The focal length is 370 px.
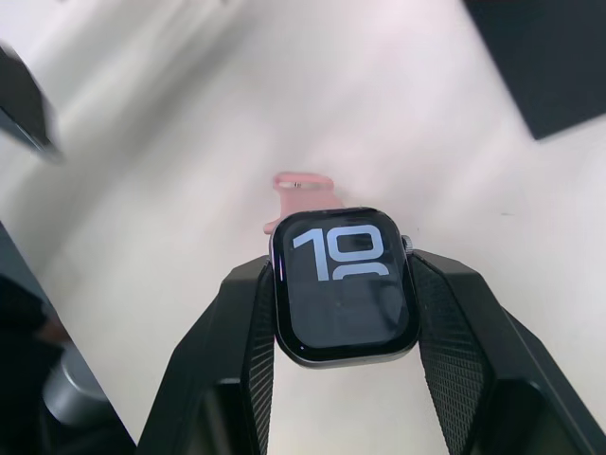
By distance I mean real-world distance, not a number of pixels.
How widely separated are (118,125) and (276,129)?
0.129 metres

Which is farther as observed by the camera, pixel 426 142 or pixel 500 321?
pixel 426 142

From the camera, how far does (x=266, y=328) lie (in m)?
0.082

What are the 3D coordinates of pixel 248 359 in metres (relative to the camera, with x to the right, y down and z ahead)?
(-0.009, 0.021, 0.061)

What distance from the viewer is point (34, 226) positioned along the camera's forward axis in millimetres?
266

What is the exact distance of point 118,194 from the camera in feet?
0.806

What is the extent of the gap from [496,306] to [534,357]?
1.0 cm

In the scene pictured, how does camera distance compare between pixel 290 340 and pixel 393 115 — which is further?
pixel 393 115

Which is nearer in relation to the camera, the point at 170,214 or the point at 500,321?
the point at 500,321

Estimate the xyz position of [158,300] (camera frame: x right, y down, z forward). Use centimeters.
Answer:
(-8.1, 4.0, 21.0)

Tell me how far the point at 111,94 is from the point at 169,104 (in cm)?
6.2

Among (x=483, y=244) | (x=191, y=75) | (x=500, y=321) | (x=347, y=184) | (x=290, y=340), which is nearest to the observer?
(x=500, y=321)

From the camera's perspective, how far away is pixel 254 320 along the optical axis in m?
0.071

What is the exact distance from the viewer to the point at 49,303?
9.30 inches

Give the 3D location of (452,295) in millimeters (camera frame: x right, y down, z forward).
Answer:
(29, 13, 73)

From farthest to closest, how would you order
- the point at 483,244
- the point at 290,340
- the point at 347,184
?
the point at 347,184
the point at 483,244
the point at 290,340

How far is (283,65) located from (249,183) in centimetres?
8.0

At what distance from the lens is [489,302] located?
69mm

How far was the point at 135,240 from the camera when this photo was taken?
0.229m

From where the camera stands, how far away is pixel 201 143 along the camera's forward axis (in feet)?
0.769

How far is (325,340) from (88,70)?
0.321 metres

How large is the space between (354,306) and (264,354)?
0.92 inches

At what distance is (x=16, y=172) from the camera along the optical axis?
293mm
